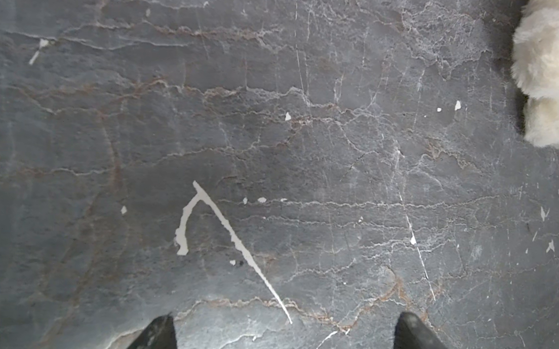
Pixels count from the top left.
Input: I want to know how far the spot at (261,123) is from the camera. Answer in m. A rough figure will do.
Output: Relative to the camera, the spot at (261,123) sits at a depth of 0.14 m.
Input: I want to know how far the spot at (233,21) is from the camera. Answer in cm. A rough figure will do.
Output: The spot at (233,21) is at a depth of 13 cm.
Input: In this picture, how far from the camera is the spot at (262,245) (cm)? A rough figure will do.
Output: The spot at (262,245) has a depth from the camera of 14 cm.
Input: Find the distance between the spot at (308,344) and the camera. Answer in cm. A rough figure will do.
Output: Measured from the camera, the spot at (308,344) is 15 cm away.
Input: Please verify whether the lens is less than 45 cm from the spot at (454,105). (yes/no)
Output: Yes.
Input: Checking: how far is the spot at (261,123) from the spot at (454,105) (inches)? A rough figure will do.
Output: Straight-line distance, the spot at (261,123) to the spot at (454,105): 5 in.
